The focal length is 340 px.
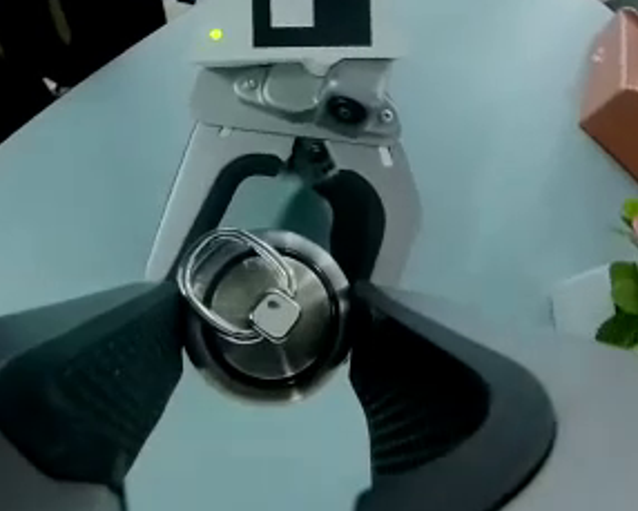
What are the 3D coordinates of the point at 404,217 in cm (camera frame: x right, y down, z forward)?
(4.2, -1.7, 16.7)

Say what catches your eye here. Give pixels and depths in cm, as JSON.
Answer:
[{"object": "bench", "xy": [494, 168], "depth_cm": 30.3}, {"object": "steel lid", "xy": [264, 309], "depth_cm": 9.5}]

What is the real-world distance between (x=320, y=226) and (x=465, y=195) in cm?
13.4

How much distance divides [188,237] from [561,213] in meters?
0.340

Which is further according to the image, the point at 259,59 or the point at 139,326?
the point at 259,59

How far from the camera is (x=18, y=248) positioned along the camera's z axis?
202mm

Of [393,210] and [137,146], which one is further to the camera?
[137,146]

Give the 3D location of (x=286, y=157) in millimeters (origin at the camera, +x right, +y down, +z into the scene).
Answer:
(-15, -45, 152)

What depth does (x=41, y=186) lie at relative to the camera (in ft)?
0.694

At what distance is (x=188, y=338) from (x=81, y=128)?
0.770 ft

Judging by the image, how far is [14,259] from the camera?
0.200m

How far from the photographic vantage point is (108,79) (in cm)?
23.5

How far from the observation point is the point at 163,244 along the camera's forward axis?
0.151 m

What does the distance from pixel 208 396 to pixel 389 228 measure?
157 millimetres

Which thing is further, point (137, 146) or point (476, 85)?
point (476, 85)

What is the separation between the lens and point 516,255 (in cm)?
29.0

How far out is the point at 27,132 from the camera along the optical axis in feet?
0.695

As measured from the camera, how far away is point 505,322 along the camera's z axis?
0.903 ft
